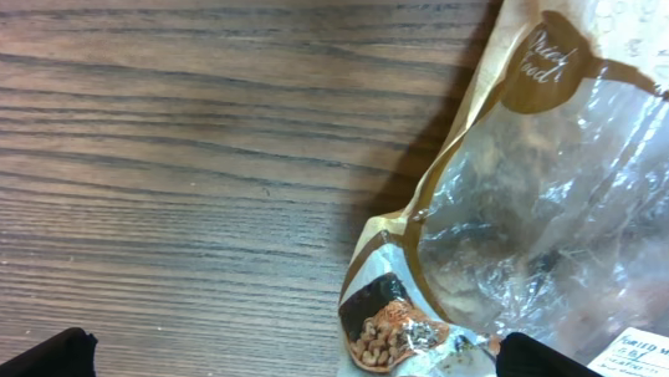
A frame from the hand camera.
Operator: Tool tip moves 0.3 inches along its heading. Still short of the packet afterwards?
Robot: yes
Operator: How do I reposition the tool tip sideways and up or down so it's aimed at the packet? (in inches) Use signs: + is right and up.
Robot: [2.4, 0.7]
